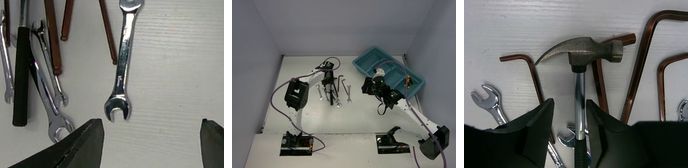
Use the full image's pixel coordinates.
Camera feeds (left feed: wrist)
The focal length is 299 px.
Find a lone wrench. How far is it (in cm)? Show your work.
Position in the image: (122, 59)
Edge pixels: (117, 110), (131, 1)
Apparent size = √((131 - 117)² + (110 - 1)²) = 110 px
Real size ≈ 12.9 cm
Distance = focal length × real size / apparent size = 299 × 12.9 / 110 = 35.1 cm
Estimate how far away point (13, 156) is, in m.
0.390
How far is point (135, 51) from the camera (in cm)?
34.8
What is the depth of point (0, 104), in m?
0.403
